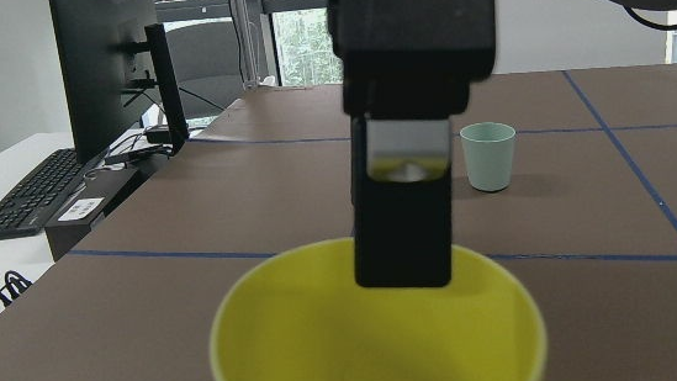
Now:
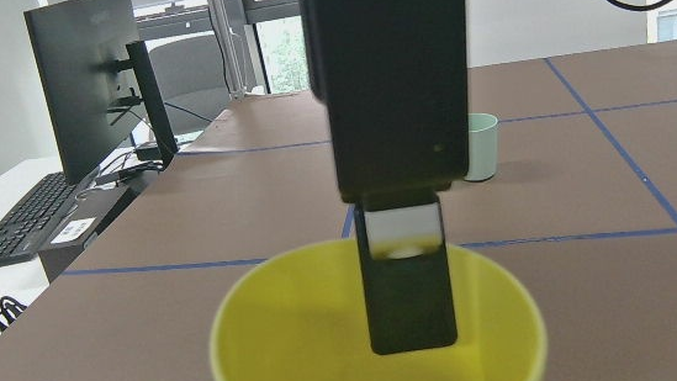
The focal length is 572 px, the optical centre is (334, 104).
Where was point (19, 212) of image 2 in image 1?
[26, 186]
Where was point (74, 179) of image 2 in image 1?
[83, 158]
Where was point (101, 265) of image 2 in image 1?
[108, 247]
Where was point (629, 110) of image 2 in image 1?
[647, 131]
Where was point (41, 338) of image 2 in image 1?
[45, 316]
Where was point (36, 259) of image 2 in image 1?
[42, 235]
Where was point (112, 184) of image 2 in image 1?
[121, 165]
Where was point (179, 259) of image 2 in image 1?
[186, 247]
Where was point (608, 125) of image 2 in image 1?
[625, 144]
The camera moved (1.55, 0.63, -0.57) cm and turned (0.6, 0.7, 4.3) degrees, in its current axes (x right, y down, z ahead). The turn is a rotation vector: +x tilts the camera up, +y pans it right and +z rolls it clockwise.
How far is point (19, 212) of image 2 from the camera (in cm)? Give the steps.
Match in image 1: (26, 186)
Lens distortion: small
Without the rotation = (26, 186) rotated by (-0.6, -0.7, -4.3) degrees = (24, 216)
Disparity in x = 24 - 19 = 5 px, too small to triangulate
Depth by eye ≈ 127.3 cm
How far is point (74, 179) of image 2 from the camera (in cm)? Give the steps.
Match in image 1: (83, 158)
Lens distortion: small
Without the rotation = (83, 158) rotated by (-0.6, -0.7, -4.3) degrees = (79, 183)
Disparity in x = 79 - 74 = 5 px, too small to triangulate
Depth by eye ≈ 104.3 cm
